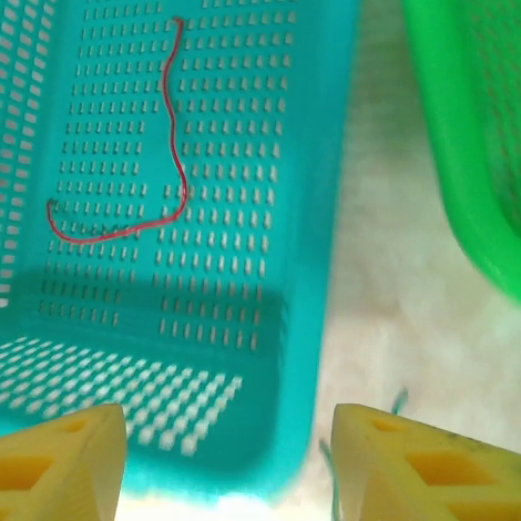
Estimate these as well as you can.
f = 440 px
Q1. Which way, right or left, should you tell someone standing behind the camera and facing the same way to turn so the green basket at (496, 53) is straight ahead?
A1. Right

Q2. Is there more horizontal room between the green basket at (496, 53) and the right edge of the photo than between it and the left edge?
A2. No

